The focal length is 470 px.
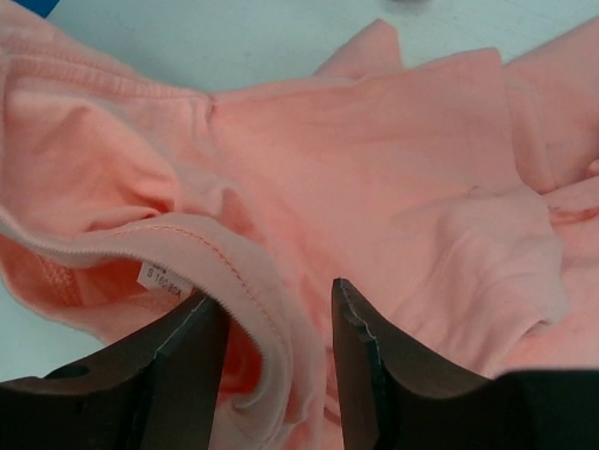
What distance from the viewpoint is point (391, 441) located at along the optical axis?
0.208ft

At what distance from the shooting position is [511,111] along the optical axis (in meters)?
0.274

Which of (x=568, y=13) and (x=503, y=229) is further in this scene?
(x=568, y=13)

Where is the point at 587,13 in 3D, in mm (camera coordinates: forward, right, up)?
(297, 184, 135)

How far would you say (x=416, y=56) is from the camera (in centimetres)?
30.7

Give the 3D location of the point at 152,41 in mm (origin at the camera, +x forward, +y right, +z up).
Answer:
(335, -105, 131)

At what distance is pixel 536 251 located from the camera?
0.693ft

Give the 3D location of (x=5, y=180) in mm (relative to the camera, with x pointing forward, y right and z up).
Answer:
(135, -86, 13)

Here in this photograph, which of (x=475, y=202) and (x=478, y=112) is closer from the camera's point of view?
(x=475, y=202)

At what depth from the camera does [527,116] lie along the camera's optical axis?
0.272 meters

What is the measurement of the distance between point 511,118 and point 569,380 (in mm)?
269

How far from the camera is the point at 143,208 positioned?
161mm

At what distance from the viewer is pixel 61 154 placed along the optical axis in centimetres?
15.1

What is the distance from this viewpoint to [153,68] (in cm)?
33.1

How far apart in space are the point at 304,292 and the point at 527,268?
10.0 cm

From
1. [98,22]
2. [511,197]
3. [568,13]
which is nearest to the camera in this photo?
[511,197]

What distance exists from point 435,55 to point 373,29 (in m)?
0.057

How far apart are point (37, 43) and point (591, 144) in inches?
10.91

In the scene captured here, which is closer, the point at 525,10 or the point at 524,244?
the point at 524,244

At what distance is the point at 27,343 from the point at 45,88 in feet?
0.726

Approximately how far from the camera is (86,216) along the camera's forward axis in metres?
0.152

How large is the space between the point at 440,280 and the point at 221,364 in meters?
0.116

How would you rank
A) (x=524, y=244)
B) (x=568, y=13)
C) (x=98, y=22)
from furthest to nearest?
(x=98, y=22)
(x=568, y=13)
(x=524, y=244)
